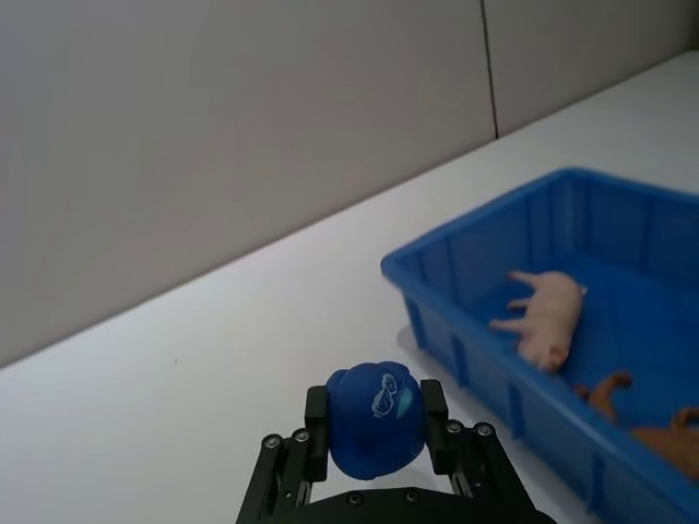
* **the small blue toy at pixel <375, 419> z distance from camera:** 15cm
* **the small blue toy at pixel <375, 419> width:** 3cm
